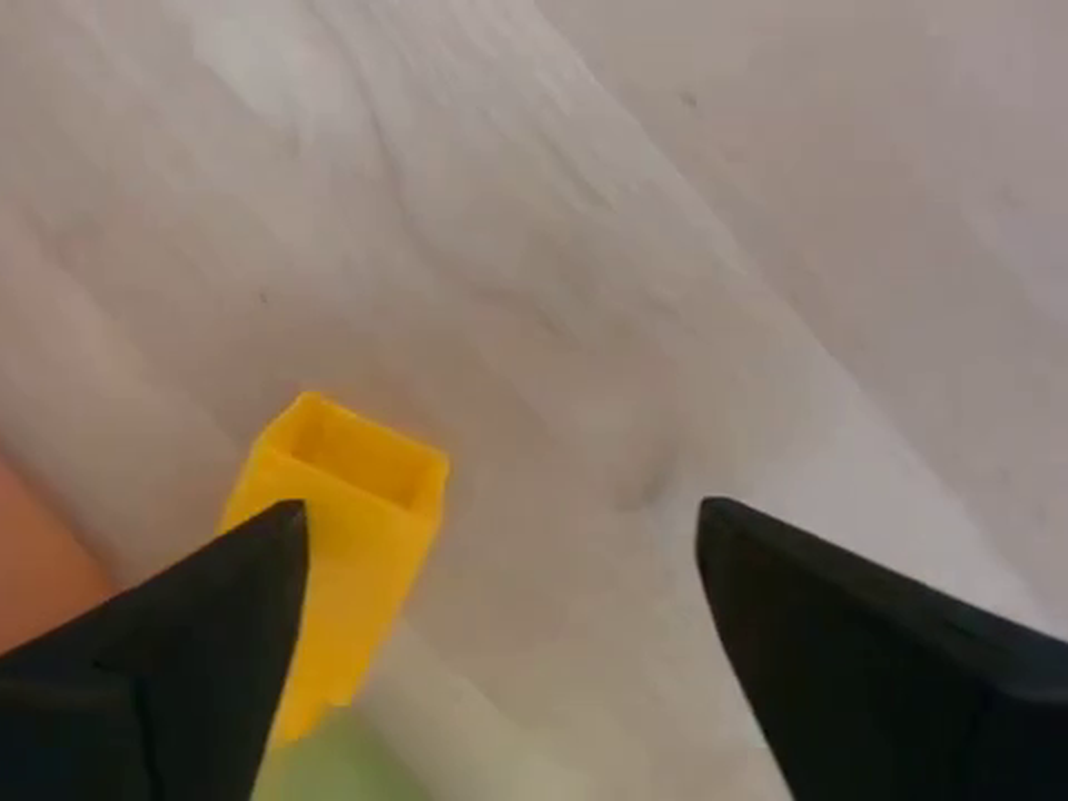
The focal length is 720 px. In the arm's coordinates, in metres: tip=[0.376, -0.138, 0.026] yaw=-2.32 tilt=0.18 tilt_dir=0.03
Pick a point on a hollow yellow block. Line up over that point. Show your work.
Hollow yellow block: at (341, 546)
Going straight down, the gripper lands at: (505, 469)
Gap right in the picture: about -0.023 m
Gap up in the picture: about -0.003 m
Picture right, in the arm's axes = (cos(yaw), sin(yaw)) = (cos(-2.32), sin(-2.32)) = (-0.681, -0.732)
Picture up, in the arm's axes = (-sin(yaw), cos(yaw)) = (0.732, -0.681)
Move = gap right * picture right + gap up * picture up = -0.023 * (-0.681, -0.732) + (-0.003) * (0.732, -0.681) = (0.013, 0.019) m
Goal = tip + move = (0.376, -0.138) + (0.013, 0.019) = (0.389, -0.119) m
Length of the move = sqrt(0.013^2 + 0.019^2) = 0.023 m
Lined up already (within 0.02 m)? 0.023 >= 0.02, so no
